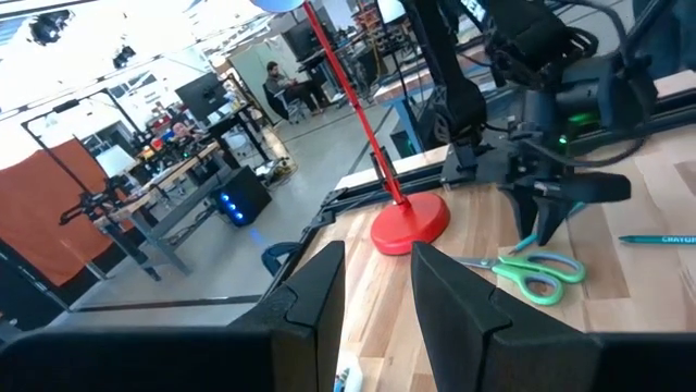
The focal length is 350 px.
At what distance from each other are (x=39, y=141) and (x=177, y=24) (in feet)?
7.932

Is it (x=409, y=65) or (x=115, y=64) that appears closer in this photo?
(x=409, y=65)

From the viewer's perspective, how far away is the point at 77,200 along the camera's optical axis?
3.492 m

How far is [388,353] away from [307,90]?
5706mm

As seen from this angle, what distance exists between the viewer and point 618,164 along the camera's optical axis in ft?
1.734

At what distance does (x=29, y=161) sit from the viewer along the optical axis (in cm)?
330.4

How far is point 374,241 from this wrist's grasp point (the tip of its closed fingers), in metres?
0.537

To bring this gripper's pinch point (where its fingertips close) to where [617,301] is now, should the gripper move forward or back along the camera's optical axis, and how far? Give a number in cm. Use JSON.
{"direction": "forward", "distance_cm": 25.5}

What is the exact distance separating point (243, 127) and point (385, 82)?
3.041 meters

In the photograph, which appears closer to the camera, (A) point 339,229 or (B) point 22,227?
(A) point 339,229

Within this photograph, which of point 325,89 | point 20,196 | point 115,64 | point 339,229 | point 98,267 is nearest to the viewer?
point 339,229

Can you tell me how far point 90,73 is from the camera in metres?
4.353

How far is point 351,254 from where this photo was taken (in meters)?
0.683

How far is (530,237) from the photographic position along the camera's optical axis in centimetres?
48.3

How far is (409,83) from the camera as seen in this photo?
1.732m

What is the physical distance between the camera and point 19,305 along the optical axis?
130.90 inches

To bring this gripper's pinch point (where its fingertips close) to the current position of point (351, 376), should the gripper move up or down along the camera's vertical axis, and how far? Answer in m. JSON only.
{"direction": "down", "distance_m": 0.201}

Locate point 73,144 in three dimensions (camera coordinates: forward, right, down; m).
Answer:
(3.491, -2.778, -0.553)

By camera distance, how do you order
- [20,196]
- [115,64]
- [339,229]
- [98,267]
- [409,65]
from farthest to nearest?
[115,64] > [98,267] > [20,196] > [409,65] > [339,229]

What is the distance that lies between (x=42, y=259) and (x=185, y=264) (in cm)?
130.1

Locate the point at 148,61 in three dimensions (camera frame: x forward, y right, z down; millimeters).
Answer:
(4676, -2708, -1848)

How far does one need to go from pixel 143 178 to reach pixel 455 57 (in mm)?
3392

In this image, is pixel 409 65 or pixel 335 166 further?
pixel 335 166

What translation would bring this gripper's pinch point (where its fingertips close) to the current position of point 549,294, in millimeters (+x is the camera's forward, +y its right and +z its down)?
(298, 223, 92)

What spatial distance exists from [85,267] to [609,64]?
14.833ft

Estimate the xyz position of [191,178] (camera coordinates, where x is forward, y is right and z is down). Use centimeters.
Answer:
(358.5, -161.9, -21.9)

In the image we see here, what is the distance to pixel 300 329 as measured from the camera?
0.188 feet
